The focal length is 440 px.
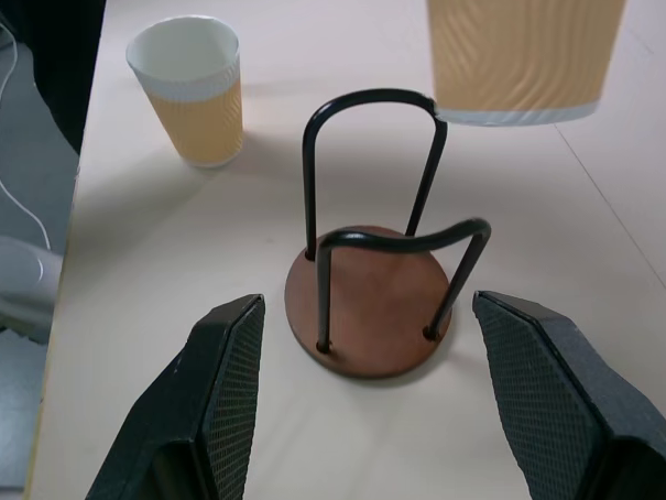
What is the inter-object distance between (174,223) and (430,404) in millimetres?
209

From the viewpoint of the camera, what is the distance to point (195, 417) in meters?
0.061

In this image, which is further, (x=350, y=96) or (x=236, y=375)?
(x=350, y=96)

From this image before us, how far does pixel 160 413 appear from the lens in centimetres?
6.3

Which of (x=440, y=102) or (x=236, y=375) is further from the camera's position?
(x=440, y=102)

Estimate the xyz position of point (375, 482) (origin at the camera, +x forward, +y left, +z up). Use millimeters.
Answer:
(221, -22, -120)

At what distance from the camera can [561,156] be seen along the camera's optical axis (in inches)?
14.50

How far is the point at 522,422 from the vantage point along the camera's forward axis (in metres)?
0.080

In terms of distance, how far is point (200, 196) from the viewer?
0.322 m

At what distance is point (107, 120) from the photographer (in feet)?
1.179

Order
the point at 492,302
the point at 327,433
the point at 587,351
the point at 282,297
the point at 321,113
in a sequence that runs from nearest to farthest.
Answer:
the point at 587,351 < the point at 492,302 < the point at 321,113 < the point at 327,433 < the point at 282,297

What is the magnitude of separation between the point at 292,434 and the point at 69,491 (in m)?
0.116

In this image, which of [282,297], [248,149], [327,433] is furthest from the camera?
[248,149]

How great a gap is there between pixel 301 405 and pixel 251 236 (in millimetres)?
122

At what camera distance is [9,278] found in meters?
0.411

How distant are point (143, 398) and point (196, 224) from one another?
0.836 feet

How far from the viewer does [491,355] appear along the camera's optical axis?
0.321 feet

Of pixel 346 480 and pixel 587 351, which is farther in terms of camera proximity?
pixel 346 480

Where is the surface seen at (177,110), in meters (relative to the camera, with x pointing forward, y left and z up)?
(0.286, 0.104, 0.093)

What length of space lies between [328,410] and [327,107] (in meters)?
0.159

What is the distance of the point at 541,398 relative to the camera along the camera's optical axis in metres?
0.074

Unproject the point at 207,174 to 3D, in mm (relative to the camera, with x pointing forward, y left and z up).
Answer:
(334, 98, 58)

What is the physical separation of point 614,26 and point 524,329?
10.6 centimetres
